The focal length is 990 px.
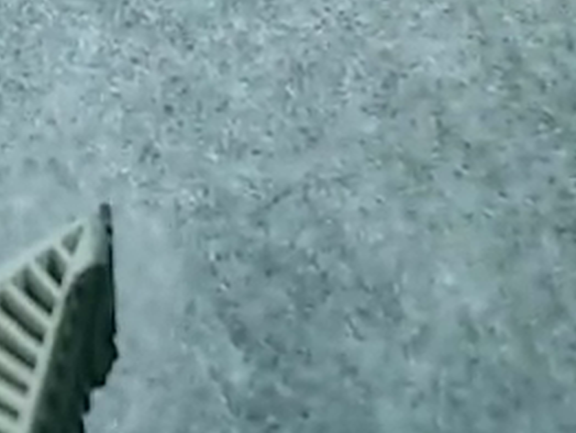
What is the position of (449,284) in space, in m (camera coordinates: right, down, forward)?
(0.027, 0.011, 0.171)

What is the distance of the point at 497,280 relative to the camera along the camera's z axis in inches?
6.75

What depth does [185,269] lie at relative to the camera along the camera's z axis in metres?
0.17

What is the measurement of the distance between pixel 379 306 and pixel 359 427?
2.0 centimetres

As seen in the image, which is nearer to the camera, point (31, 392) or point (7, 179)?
point (31, 392)

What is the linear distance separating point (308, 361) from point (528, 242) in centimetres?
4.2

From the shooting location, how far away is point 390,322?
0.17m

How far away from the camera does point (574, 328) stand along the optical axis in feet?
0.56

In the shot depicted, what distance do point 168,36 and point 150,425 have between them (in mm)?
66

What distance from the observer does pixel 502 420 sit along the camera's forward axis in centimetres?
16.8

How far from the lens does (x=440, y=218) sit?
172 mm

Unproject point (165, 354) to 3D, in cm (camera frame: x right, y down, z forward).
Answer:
(-2.0, 2.3, 16.5)

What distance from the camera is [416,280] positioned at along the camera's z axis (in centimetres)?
17.0

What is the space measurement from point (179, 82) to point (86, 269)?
63mm

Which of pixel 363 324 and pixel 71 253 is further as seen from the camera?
pixel 363 324

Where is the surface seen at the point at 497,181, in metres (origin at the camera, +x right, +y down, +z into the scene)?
(0.036, -0.006, 0.174)

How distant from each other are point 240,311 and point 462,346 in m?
0.04

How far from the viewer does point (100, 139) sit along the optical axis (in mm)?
169

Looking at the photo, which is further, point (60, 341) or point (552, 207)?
point (552, 207)

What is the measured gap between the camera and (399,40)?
17.5 centimetres

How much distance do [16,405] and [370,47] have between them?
0.328 feet
